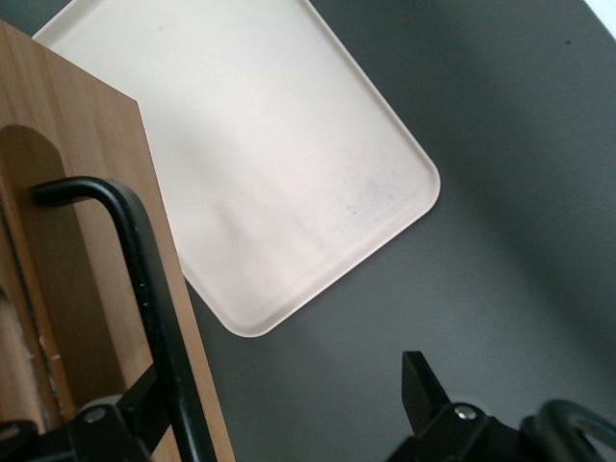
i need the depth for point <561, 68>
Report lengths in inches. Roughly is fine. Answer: 14 in.
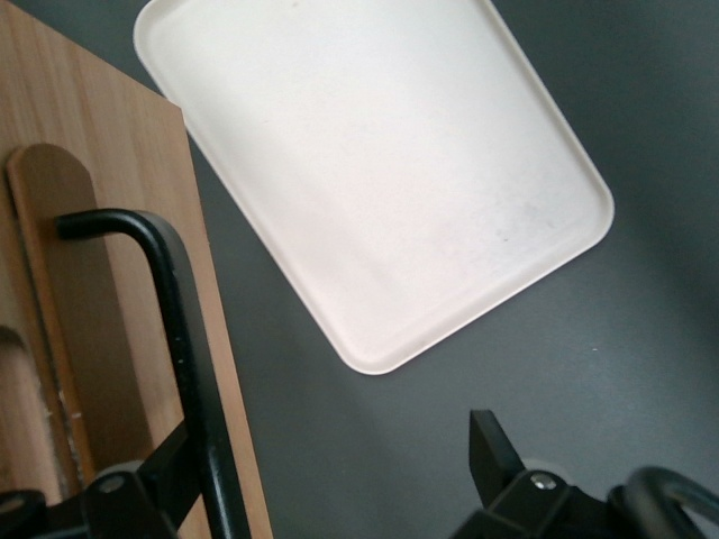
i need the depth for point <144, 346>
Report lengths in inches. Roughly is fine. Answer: 7 in.
